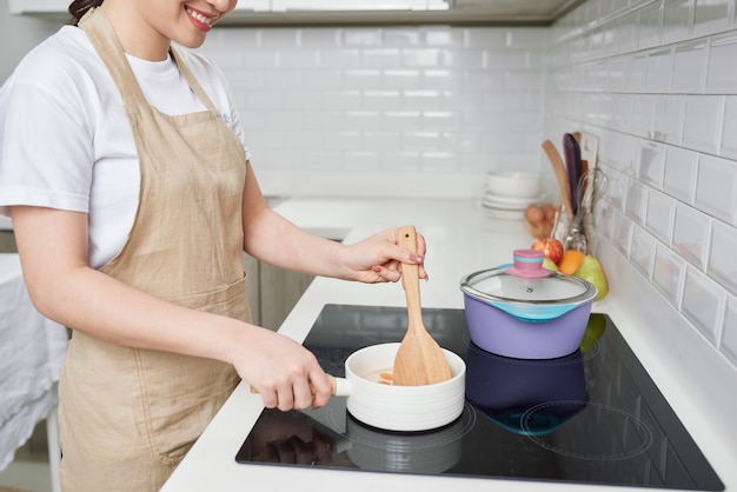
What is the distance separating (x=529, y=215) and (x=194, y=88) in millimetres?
1284

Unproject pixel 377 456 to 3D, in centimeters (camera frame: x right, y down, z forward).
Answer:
(1, 24, 86)

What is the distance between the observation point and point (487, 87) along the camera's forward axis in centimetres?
272

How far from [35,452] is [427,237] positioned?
1419 mm

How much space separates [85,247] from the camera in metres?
0.96

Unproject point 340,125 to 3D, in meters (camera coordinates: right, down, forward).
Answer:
(-0.10, -0.45, 2.81)

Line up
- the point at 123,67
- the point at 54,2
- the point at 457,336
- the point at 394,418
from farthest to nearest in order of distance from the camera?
the point at 54,2, the point at 457,336, the point at 123,67, the point at 394,418

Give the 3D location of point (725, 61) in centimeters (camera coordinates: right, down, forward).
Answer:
(46, -24, 97)

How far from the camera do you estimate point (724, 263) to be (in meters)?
0.97

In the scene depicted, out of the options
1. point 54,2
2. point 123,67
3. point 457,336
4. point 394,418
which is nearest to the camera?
point 394,418

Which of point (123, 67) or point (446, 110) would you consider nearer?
point (123, 67)

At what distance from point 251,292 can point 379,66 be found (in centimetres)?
97

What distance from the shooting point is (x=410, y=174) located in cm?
281

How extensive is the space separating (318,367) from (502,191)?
172 cm

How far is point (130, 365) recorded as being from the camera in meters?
1.10

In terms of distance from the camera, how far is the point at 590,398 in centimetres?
105

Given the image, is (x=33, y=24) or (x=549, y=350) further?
(x=33, y=24)

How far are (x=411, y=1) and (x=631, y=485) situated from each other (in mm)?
1824

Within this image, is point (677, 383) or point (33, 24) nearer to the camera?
point (677, 383)

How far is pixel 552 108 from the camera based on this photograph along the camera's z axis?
252cm

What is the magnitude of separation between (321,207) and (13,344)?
1.12 metres

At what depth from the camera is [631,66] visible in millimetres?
1468

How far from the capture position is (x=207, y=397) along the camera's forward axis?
1181 mm
